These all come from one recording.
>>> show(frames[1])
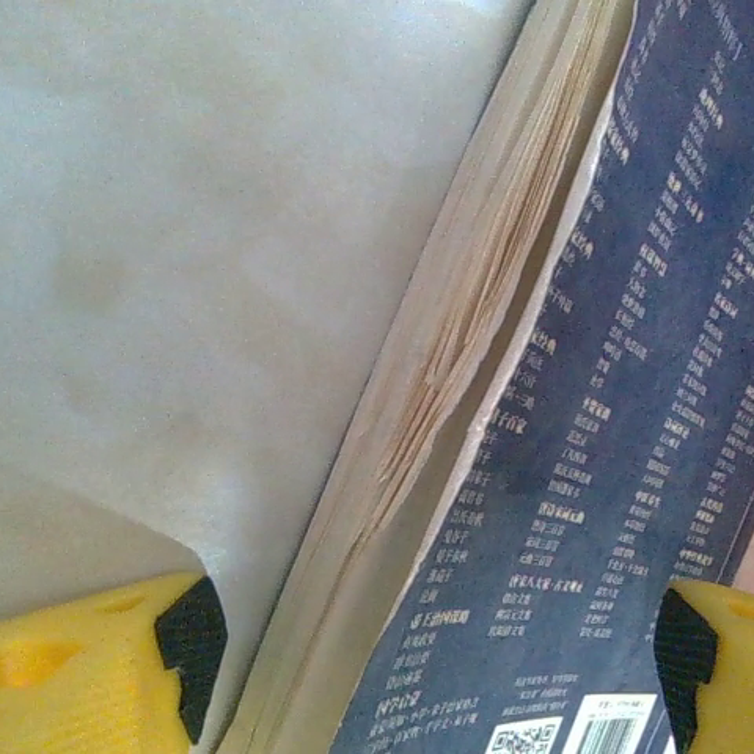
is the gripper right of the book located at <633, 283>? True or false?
False.
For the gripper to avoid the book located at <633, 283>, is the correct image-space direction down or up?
Down.
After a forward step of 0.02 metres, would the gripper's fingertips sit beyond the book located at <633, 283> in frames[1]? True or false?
False.
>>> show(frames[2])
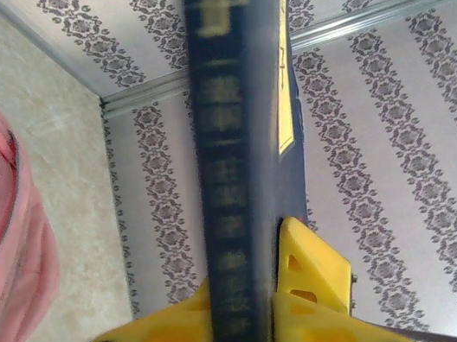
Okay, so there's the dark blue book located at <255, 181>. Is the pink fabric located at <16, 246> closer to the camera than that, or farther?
Farther.
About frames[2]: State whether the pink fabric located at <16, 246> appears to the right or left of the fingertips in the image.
Left.
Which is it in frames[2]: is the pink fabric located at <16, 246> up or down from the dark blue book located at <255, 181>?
Down.
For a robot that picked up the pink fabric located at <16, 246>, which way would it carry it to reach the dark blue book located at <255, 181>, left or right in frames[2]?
Right.
